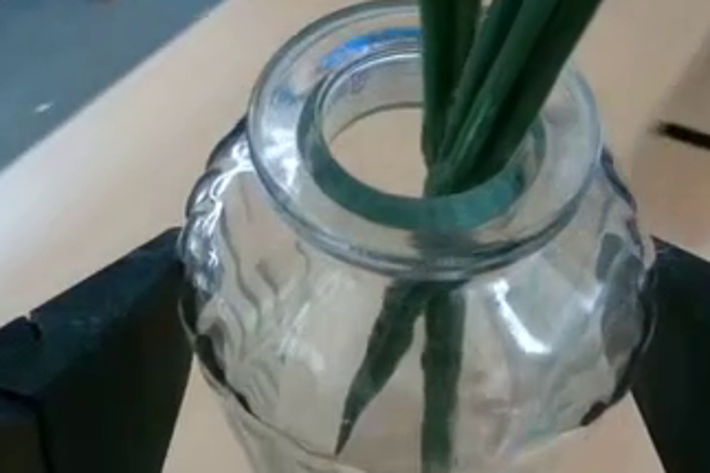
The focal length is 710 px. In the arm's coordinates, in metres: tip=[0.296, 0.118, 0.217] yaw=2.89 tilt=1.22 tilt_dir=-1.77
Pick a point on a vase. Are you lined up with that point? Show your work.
Vase: at (317, 232)
Going straight down, the gripper lands at: (386, 263)
Gap right in the image: about -0.006 m
Gap up in the image: about -0.016 m, after correcting for the viewing angle (in raw pixels, the point is above the landing spot)
Image right, in the arm's axes = (cos(yaw), sin(yaw)) = (cos(2.89), sin(2.89)) = (-0.969, 0.249)
Image up, in the arm's axes = (-sin(yaw), cos(yaw)) = (-0.249, -0.969)
Move = gap right * image right + gap up * image up = -0.006 * (-0.969, 0.249) + (-0.016) * (-0.249, -0.969) = (0.010, 0.014) m
New position = tip + move = (0.296, 0.118) + (0.010, 0.014) = (0.306, 0.132) m
Distance to move = sqrt(0.010^2 + 0.014^2) = 0.017 m
Lined up (within 0.02 m)? 0.017 < 0.02, so yes
